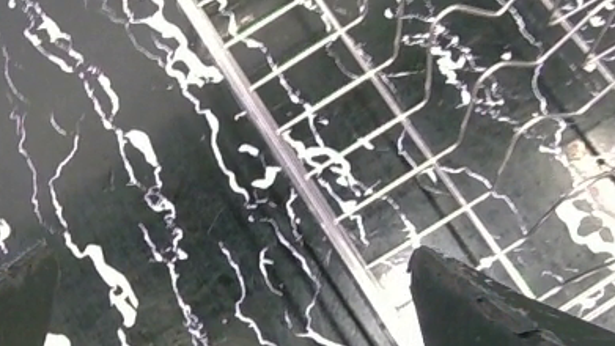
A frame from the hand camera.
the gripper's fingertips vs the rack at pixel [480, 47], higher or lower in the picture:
lower
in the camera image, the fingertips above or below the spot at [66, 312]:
above
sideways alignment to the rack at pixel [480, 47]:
0.145 m right
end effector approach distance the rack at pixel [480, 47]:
0.221 m
